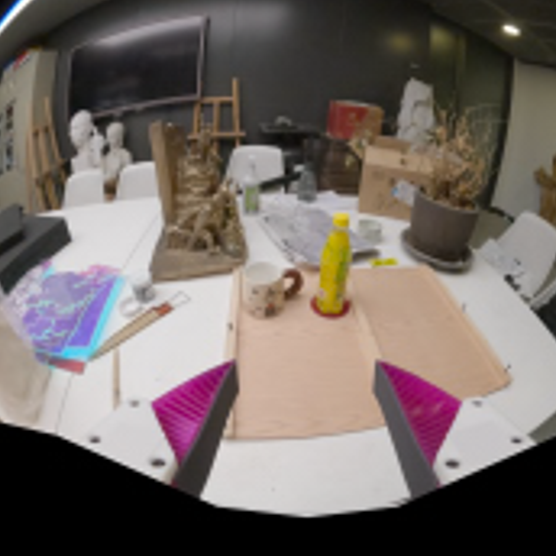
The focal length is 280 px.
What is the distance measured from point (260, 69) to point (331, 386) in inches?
101.42

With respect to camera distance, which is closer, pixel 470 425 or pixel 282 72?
pixel 470 425

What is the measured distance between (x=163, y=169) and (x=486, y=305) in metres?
0.97

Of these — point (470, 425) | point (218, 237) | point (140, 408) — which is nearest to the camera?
point (470, 425)

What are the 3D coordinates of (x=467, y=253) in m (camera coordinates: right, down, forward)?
(0.639, -0.075, 0.804)

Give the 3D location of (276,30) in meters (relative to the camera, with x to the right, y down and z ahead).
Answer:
(-0.091, -2.201, 1.795)

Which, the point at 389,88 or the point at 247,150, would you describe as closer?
the point at 247,150

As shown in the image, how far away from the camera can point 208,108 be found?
2.19 metres

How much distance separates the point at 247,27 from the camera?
1.75 m

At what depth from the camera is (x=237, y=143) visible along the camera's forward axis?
235.8 cm

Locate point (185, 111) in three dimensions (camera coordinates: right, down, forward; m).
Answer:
(-0.889, -1.496, 2.168)

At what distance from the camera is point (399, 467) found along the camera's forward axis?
0.33 m

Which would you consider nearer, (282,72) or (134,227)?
(134,227)

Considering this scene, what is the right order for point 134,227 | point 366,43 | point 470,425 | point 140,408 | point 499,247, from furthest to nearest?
point 366,43 → point 499,247 → point 134,227 → point 140,408 → point 470,425

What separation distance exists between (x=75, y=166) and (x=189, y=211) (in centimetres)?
222.3

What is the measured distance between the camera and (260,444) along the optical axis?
386mm

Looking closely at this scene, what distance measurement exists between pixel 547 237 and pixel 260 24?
9.132 ft

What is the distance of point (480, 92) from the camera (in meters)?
2.28

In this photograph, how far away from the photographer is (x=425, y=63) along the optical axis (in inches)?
79.02

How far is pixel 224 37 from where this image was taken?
178.0 cm

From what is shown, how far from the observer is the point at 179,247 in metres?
0.79

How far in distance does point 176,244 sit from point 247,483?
655 mm

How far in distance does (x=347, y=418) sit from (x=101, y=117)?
9.996 ft
